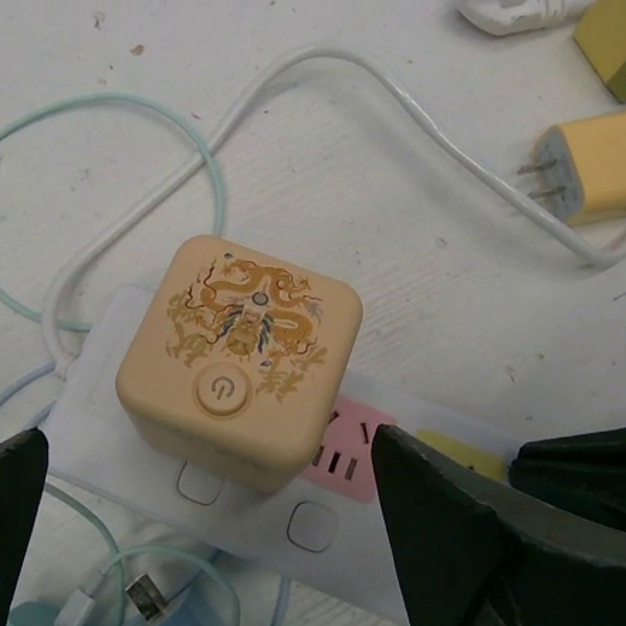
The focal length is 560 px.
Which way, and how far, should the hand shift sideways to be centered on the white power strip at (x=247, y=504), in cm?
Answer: 1.0 centimetres to the right
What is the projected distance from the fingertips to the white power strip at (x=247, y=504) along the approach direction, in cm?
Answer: 0.7 centimetres
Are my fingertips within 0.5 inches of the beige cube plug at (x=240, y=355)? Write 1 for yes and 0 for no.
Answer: 0
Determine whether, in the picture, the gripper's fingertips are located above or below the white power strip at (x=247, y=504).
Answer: above
